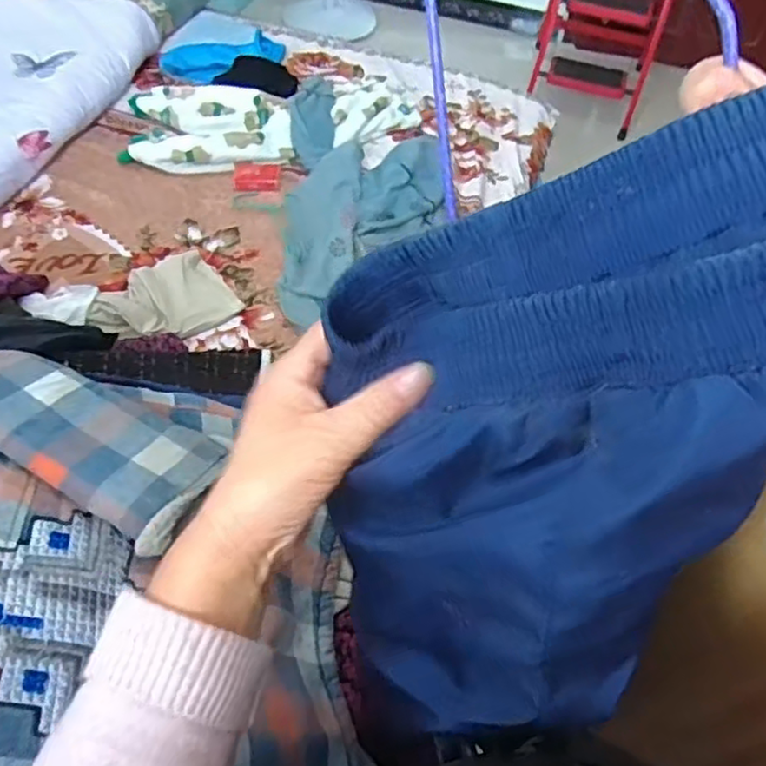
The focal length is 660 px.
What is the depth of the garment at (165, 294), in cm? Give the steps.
Opposite edges: (90, 324), (219, 274)
Actual size ≈ 22.0 cm
Apparent size = sqrt((219 - 90)^2 + (324 - 274)^2) = 138 px
Distance = focal length * actual size / apparent size = 660 * 22.0 / 138 = 105.2 cm
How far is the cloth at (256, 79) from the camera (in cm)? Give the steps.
Opposite edges: (215, 77), (295, 93)
Actual size ≈ 17.6 cm
Apparent size = sqrt((295 - 215)^2 + (93 - 77)^2) = 82 px
Distance = focal length * actual size / apparent size = 660 * 17.6 / 82 = 141.7 cm
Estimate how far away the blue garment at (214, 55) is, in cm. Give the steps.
Opposite edges: (161, 71), (285, 47)
Actual size ≈ 27.4 cm
Apparent size = sqrt((285 - 161)^2 + (71 - 47)^2) = 126 px
Distance = focal length * actual size / apparent size = 660 * 27.4 / 126 = 143.5 cm
